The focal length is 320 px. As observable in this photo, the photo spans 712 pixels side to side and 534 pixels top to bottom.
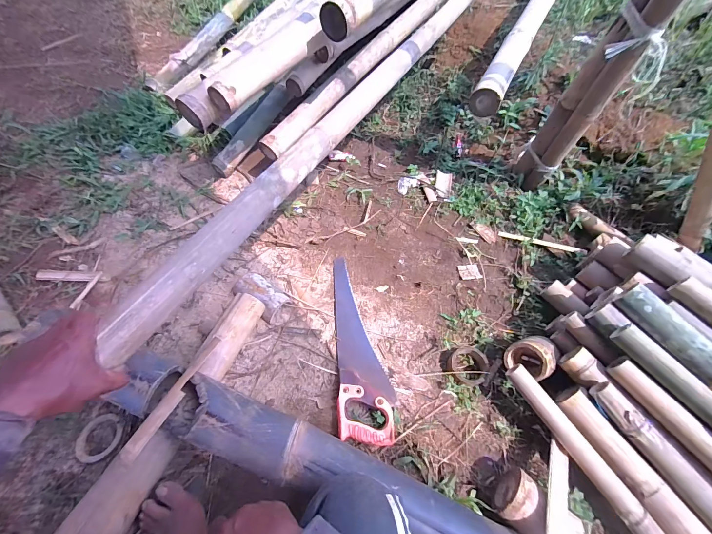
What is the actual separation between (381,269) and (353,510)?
0.574 metres

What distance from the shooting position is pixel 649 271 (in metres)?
0.667

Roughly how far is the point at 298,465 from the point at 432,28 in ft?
3.818

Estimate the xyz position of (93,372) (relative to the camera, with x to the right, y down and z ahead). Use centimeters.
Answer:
(-31.0, 12.5, 37.2)

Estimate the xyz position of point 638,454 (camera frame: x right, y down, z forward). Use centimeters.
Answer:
(49.3, 32.8, 55.1)

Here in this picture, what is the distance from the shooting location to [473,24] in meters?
1.344

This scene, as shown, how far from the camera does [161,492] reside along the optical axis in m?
0.529

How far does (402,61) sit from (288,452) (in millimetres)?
954

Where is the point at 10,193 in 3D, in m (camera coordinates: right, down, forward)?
(-1.051, -0.225, 0.960)

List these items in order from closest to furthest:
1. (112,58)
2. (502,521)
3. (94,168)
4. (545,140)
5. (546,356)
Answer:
(502,521)
(546,356)
(545,140)
(94,168)
(112,58)

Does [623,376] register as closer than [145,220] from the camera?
Yes

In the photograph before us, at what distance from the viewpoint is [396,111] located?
1.270m

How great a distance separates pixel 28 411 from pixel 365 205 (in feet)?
2.739

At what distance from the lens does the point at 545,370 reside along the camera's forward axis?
2.058 feet

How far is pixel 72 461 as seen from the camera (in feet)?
1.945

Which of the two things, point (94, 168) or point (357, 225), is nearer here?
point (357, 225)

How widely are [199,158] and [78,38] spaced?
120.5 cm

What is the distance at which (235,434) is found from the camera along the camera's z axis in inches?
19.93

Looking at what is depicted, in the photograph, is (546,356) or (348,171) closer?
(546,356)

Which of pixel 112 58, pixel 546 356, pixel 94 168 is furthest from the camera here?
pixel 112 58

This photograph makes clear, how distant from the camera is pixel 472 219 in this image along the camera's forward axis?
3.206 feet

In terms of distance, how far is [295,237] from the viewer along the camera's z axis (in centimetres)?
92.3

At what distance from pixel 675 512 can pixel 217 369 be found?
84.1cm
